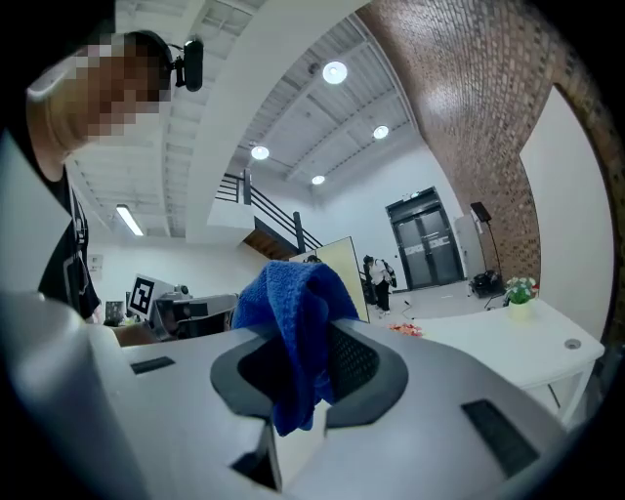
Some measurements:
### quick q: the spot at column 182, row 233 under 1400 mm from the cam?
No

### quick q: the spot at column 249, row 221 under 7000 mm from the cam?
Yes

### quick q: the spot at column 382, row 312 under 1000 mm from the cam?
No

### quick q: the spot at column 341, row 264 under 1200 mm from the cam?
No

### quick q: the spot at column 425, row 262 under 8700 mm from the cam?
Yes

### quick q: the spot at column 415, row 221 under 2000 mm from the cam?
No

